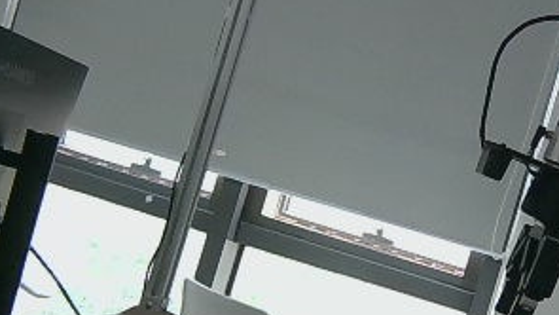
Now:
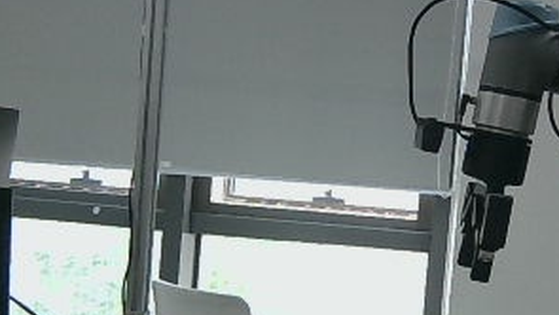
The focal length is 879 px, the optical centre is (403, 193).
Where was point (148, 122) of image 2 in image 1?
[212, 106]
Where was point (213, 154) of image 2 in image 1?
[272, 163]
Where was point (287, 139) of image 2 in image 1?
[350, 166]
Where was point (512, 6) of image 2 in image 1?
out of view
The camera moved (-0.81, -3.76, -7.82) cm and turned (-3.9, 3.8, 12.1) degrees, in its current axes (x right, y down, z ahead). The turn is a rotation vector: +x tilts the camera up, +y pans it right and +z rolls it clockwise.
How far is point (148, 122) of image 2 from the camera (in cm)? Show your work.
Same point in image 1: (212, 106)
Lens distortion: small
Without the rotation = (212, 106) rotated by (3.9, -3.8, -12.1) degrees = (128, 93)
Shift in y = 93 - 122 = -29 px
Pixels from centre = 93 - 193 = -100 px
Depth = (focal length * move down - pixels from centre * move ahead) / shift = (879 * (-3.76) - (-100) * (-7.82)) / (-29) = (-3305.04 - 782) / (-29) = -4087.04 / (-29) = 140.9 cm
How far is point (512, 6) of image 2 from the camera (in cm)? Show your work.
Same point in image 1: out of view, so can't triangulate
Depth by eye ≈ 96.1 cm
